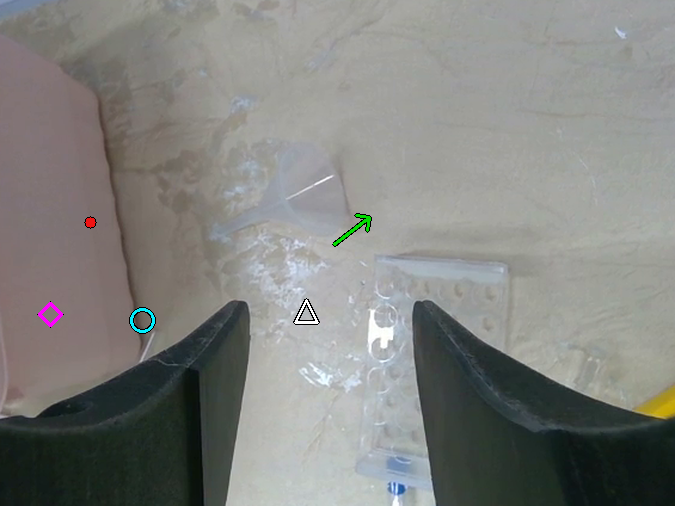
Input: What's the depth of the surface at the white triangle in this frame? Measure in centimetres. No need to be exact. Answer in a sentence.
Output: In camera coordinates, the surface at the white triangle has a depth of 37 cm.
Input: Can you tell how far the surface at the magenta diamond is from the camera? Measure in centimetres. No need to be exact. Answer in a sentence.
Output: The distance from the camera to the surface at the magenta diamond is 33 cm.
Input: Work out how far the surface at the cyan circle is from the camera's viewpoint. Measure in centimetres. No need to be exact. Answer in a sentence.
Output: The distance from the camera to the surface at the cyan circle is 42 cm.
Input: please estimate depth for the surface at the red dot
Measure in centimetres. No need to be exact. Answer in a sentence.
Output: Judging by eye, the surface at the red dot is 40 cm from the camera.
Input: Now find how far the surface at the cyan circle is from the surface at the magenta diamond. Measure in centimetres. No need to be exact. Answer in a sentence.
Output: From the surface at the magenta diamond to the surface at the cyan circle it is 9 cm.
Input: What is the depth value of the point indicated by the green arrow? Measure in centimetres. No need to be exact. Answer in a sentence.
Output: The camera sees the point indicated by the green arrow at a depth of 35 cm.
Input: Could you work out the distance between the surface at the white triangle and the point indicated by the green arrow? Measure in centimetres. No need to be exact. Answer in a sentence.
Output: The straight-line distance between the surface at the white triangle and the point indicated by the green arrow is 8 cm.
